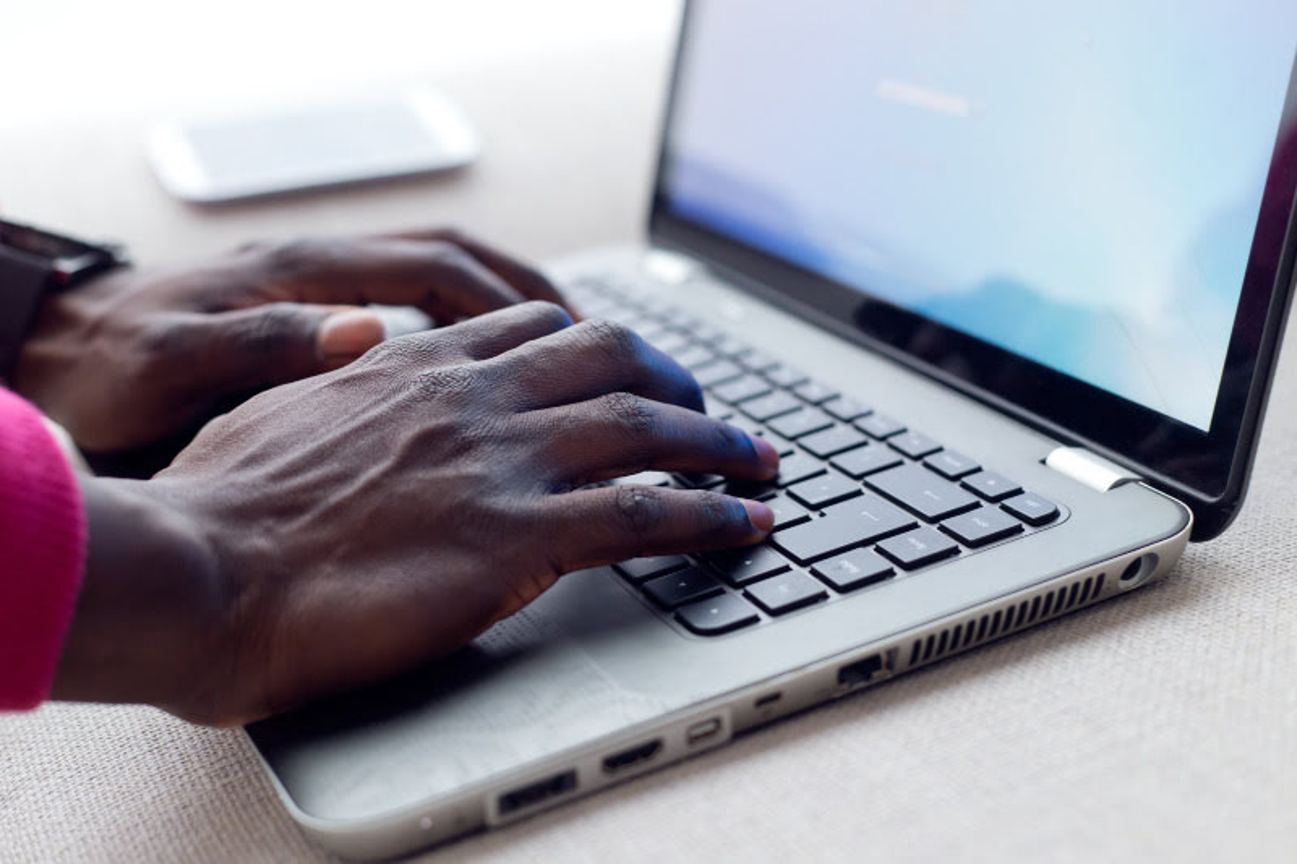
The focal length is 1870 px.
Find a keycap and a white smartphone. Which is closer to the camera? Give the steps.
Keycap: pixel (842, 529), depth ≈ 50.6 cm
White smartphone: pixel (312, 148), depth ≈ 81.7 cm
Compare the depths: 50.6 < 81.7
Closer to the camera: keycap
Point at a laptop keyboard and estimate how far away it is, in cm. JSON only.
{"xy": [819, 485], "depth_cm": 53.0}
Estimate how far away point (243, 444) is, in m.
0.501
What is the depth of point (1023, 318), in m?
0.566
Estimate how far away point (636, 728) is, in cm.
44.2
